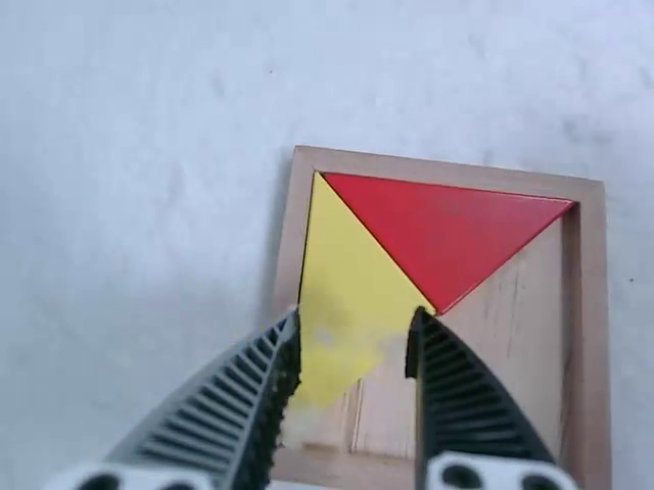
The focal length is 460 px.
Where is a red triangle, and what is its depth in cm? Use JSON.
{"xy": [439, 230], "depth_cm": 17.5}
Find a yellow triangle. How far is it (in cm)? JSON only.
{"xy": [347, 270], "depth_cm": 17.1}
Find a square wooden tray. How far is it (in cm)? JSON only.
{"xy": [588, 307], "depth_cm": 17.2}
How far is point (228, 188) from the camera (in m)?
0.184
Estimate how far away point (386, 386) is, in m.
0.166
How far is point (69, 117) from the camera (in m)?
0.190
